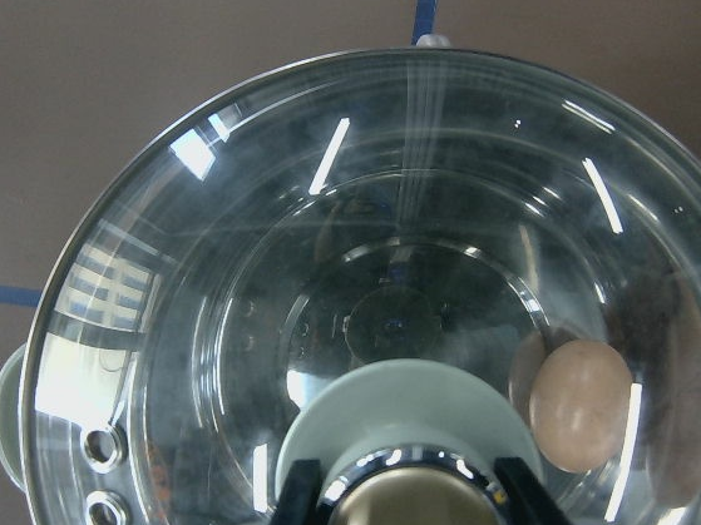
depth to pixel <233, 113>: 0.184 m
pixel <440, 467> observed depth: 0.125 m
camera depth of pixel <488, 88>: 0.185 m
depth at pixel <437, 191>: 0.227 m
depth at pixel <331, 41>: 0.309 m
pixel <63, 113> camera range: 0.320 m
